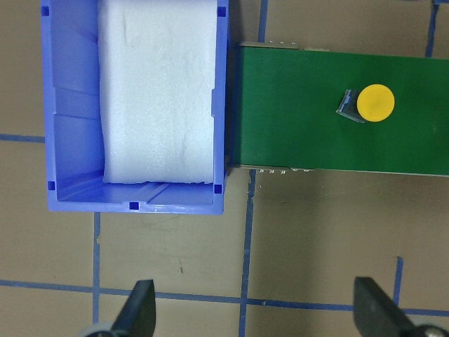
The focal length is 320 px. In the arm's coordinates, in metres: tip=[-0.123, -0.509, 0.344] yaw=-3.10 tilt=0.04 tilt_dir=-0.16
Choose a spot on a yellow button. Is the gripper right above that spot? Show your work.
Yellow button: at (376, 98)
Spot straight below the gripper: (242, 185)
Error right in the picture ~ 0.159 m
Error up in the picture ~ 0.117 m
Picture right, in the arm's axes = (cos(yaw), sin(yaw)) = (cos(-3.10), sin(-3.10)) = (-0.999, -0.042)
Picture up, in the arm's axes = (-sin(yaw), cos(yaw)) = (0.042, -0.999)
Move = error right * picture right + error up * picture up = 0.159 * (-0.999, -0.042) + 0.117 * (0.042, -0.999) = (-0.154, -0.124) m
Target = tip + move = (-0.123, -0.509) + (-0.154, -0.124) = (-0.277, -0.633) m
Length of the move = sqrt((-0.154)**2 + (-0.124)**2) = 0.198 m
Lined up (within 0.02 m)? 0.198 >= 0.02, so no
